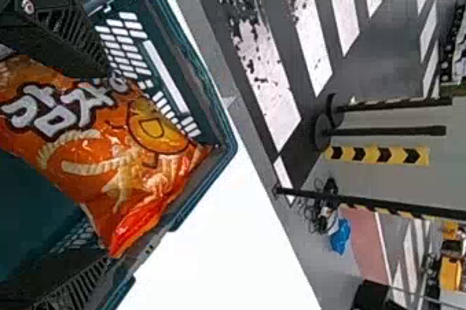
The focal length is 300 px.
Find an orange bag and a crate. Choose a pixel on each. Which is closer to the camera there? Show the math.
Orange bag: at (85, 129), depth ≈ 26.0 cm
Crate: at (50, 244), depth ≈ 31.8 cm
Depths: 26.0 < 31.8
Closer: orange bag
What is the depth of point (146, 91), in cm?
35.2
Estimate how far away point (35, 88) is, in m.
0.261
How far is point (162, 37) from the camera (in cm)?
27.6
